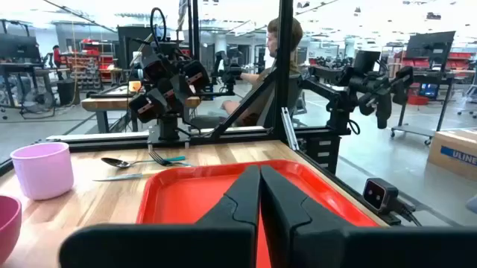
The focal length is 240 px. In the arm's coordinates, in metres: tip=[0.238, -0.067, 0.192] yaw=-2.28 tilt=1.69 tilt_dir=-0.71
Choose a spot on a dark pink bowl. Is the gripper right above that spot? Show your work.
Dark pink bowl: at (13, 219)
Where the gripper would land: below the image
Error right in the image ≈ -0.277 m
Error up in the image ≈ 0.150 m
Image right, in the arm's axes = (cos(yaw), sin(yaw)) = (cos(-2.28), sin(-2.28)) = (-0.651, -0.759)
Image up, in the arm's axes = (-sin(yaw), cos(yaw)) = (0.759, -0.651)
Move = error right × image right + error up × image up = -0.277 × (-0.651, -0.759) + 0.150 × (0.759, -0.651) = (0.294, 0.113) m
Target = tip + move = (0.238, -0.067) + (0.294, 0.113) = (0.532, 0.046) m
Length of the move = √(0.294² + 0.113²) = 0.315 m
Lined up (within 0.02 m)? 0.315 ≥ 0.02, so no
